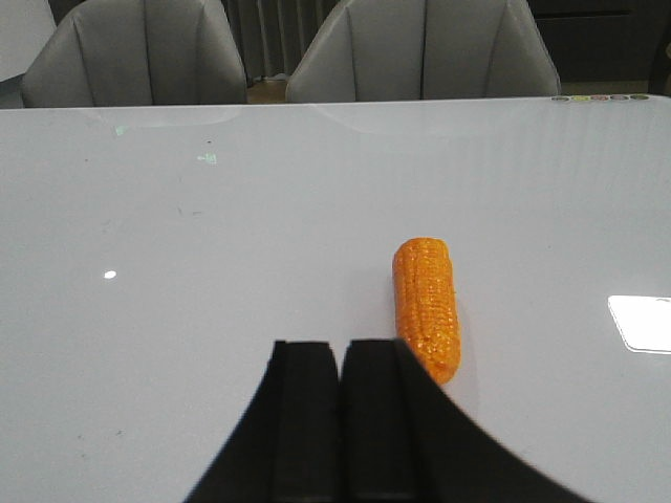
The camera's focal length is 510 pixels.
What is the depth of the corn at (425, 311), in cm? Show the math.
True size ≈ 4.0 cm
Edge pixels: (395, 315), (456, 308)
Apparent size = √((456 − 395)² + (315 − 308)²) = 61 px
Distance = focal length × true size / apparent size = 510 × 4.0 / 61 = 33.4 cm
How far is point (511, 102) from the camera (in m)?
0.80
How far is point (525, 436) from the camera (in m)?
0.29
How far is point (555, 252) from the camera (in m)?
0.44
